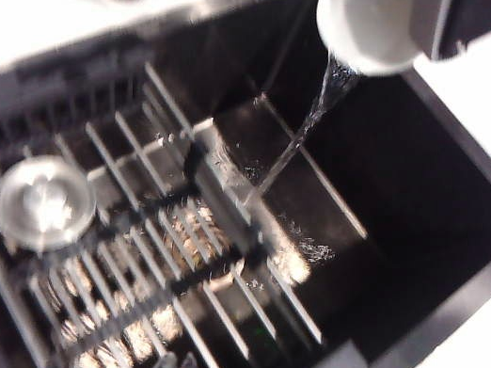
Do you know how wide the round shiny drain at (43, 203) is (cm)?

Close to 8.9 cm.

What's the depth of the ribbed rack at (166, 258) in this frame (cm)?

Around 40.4 cm.

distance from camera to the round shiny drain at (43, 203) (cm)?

38.1 cm, roughly.

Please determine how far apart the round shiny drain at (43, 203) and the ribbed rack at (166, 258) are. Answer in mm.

roughly 120 mm

